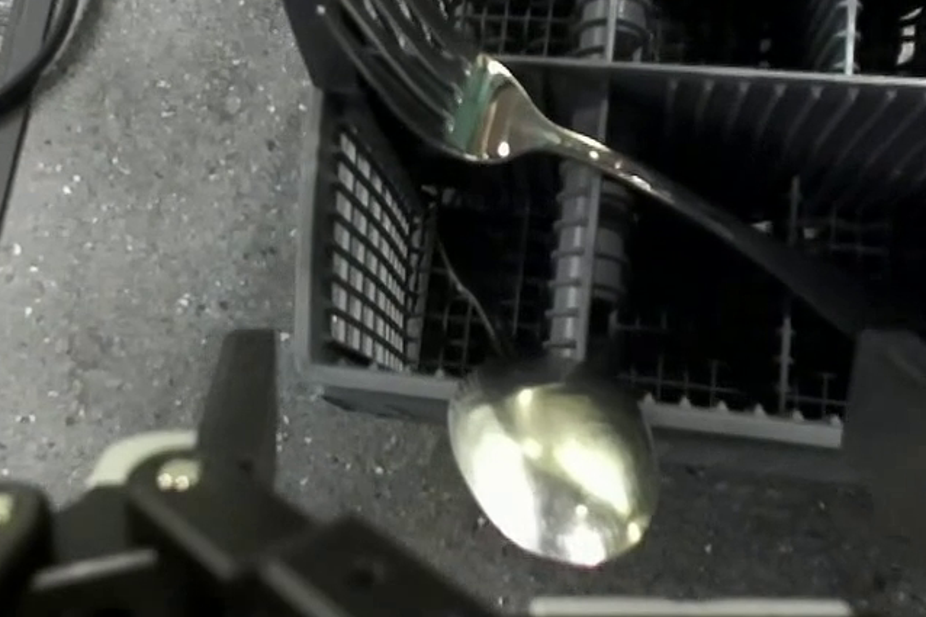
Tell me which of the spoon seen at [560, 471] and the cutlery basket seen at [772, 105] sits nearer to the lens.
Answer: the spoon
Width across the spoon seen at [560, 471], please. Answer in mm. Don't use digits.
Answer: thirty-eight millimetres
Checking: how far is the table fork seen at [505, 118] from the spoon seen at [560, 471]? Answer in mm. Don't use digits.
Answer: seventy-four millimetres
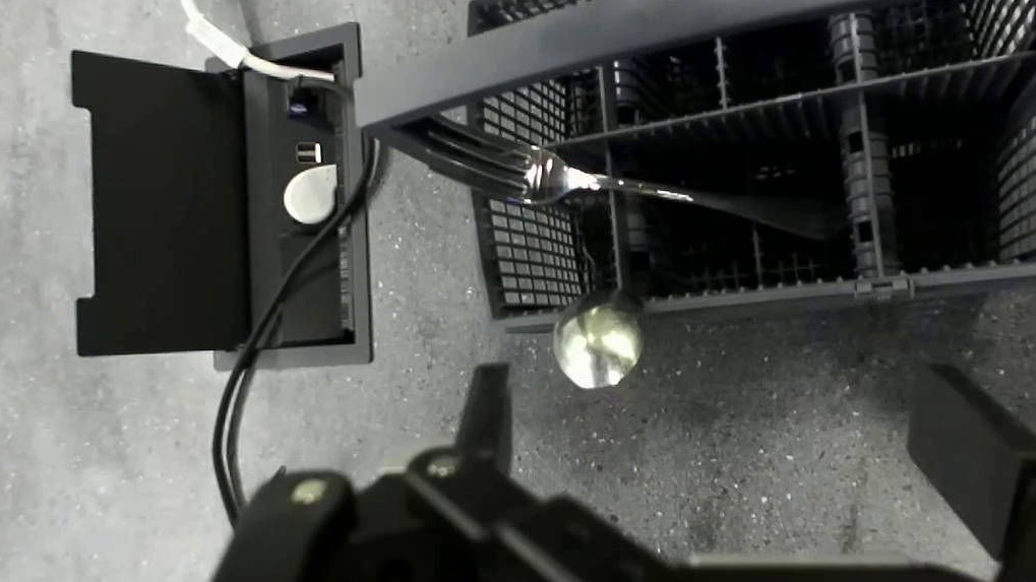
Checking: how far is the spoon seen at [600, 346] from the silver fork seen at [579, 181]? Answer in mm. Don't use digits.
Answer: seventy-three millimetres
